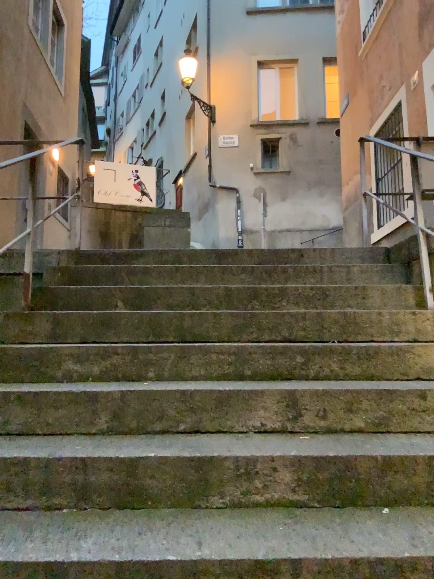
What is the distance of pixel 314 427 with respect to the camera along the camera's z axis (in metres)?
1.80

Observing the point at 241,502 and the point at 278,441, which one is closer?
the point at 241,502

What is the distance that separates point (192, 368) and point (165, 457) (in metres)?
0.62

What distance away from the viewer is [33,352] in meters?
2.21

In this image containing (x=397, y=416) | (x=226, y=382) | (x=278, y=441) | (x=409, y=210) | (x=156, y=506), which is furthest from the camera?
(x=409, y=210)

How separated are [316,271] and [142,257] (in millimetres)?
1283

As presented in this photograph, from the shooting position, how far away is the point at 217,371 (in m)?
2.08

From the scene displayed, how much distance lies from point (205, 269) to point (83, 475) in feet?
6.64

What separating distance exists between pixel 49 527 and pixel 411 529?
39.4 inches

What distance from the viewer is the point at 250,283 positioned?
3.08 m

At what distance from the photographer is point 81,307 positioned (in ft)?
8.96

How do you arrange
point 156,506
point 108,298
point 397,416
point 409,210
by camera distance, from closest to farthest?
point 156,506 < point 397,416 < point 108,298 < point 409,210

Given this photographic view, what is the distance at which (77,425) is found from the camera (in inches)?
70.7

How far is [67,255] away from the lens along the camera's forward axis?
3.63 metres

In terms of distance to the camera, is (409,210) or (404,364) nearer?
(404,364)

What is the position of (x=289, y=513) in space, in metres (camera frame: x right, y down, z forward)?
(0.21, 0.67, 1.40)

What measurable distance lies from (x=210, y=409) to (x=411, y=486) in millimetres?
730

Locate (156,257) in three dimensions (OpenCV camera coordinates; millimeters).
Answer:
(-449, -190, 3586)

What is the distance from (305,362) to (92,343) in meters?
1.02

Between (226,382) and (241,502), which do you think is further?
(226,382)

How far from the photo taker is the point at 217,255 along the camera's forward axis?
144 inches

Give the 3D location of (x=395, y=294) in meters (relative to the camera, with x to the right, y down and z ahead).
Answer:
(1.10, 0.07, 2.93)

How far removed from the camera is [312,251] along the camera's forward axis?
339 centimetres
